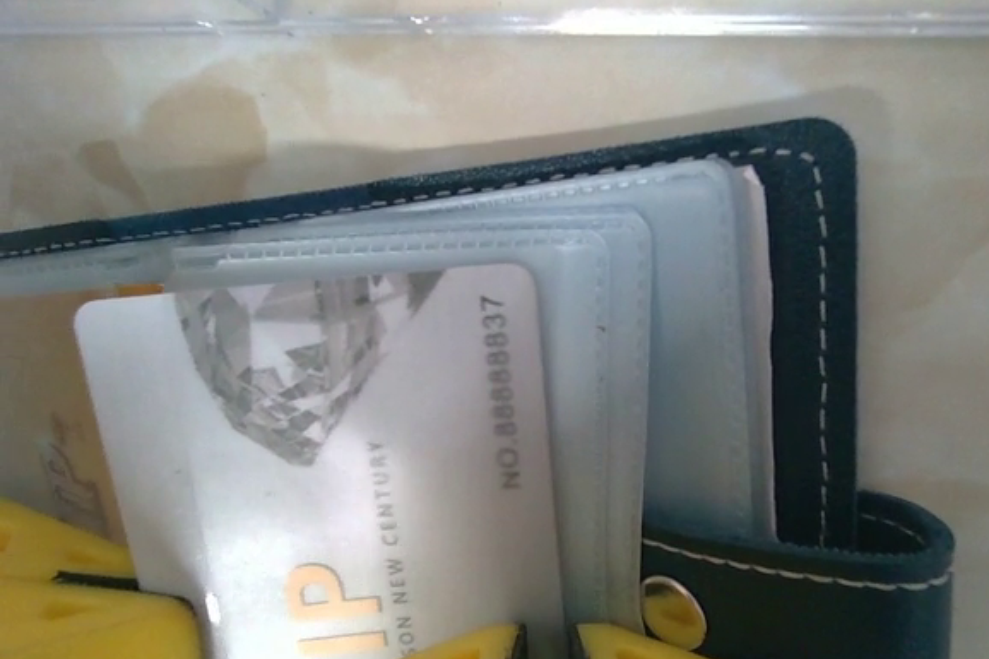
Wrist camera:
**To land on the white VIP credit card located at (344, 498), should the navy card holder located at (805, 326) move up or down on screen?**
Down

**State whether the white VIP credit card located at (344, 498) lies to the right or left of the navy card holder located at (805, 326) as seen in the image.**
Left

